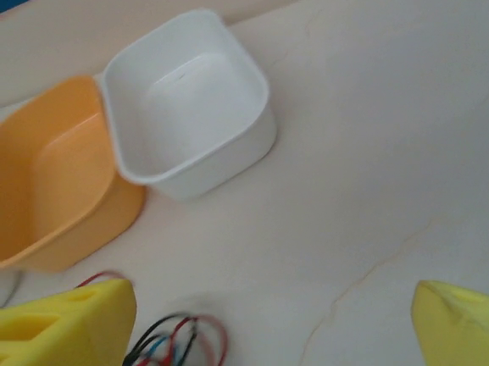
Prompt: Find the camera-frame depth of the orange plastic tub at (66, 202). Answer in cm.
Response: 40.4 cm

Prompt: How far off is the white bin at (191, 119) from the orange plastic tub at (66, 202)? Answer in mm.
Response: 184 mm

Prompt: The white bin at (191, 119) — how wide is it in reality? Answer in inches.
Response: 6.4 in

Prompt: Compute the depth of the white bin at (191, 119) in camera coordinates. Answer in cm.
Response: 41.3 cm

